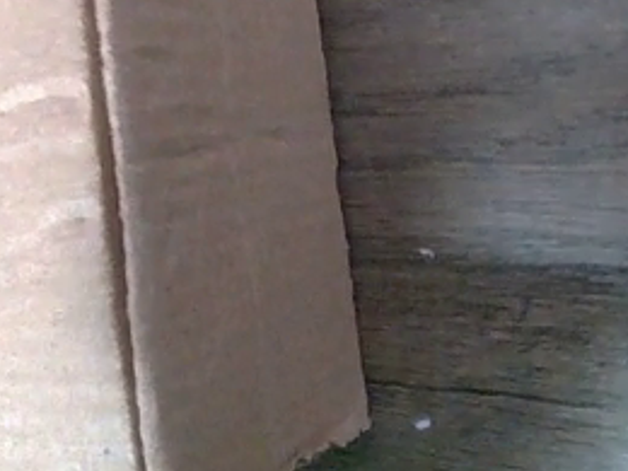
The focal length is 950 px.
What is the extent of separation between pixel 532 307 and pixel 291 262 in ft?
0.12

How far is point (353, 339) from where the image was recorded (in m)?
0.16

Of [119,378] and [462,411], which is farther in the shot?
[462,411]

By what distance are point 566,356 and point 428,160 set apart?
36 mm

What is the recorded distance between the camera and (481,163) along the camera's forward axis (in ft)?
0.48

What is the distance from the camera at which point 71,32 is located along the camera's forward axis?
4.54 inches

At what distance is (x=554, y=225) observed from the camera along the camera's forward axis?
142 mm

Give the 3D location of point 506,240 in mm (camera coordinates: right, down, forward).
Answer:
(30, 1, 146)

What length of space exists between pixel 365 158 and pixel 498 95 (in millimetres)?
25

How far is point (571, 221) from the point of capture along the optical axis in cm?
14.1

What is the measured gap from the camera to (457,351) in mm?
153

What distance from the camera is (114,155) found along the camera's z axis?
11.3 cm

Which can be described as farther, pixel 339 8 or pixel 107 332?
pixel 339 8

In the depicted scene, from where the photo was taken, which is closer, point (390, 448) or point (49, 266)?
point (49, 266)

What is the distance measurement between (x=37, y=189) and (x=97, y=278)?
0.01m

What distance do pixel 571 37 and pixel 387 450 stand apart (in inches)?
2.90

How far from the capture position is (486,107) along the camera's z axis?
0.14m

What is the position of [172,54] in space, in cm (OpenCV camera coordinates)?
(-1.8, -2.3, 12.0)

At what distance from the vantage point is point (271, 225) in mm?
139

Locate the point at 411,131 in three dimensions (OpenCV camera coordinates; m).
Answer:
(0.016, -0.017, 0.152)

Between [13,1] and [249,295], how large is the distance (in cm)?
5.1
